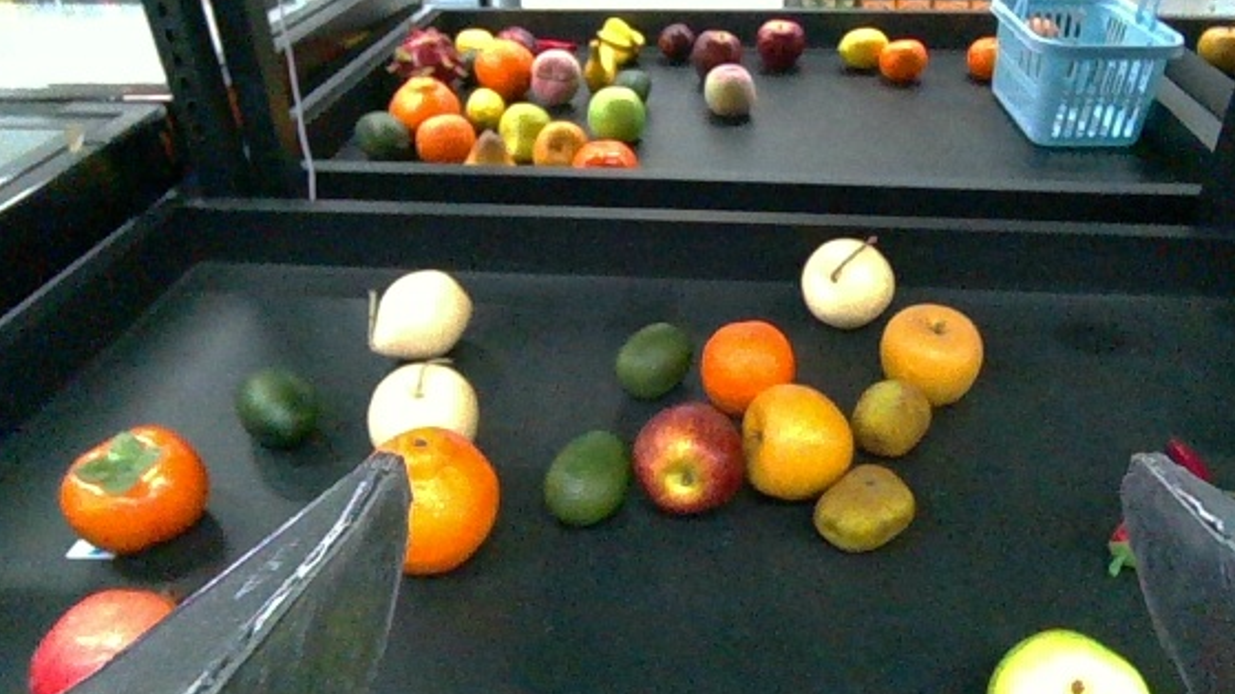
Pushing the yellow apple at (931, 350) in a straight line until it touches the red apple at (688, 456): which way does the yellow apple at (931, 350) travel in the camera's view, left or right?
Left
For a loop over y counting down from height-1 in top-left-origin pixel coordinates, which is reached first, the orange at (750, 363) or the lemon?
The orange
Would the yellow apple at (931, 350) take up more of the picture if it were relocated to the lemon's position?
No
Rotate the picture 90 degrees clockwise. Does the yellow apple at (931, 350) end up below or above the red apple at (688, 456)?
Below
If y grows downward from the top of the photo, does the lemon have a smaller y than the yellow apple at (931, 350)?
Yes
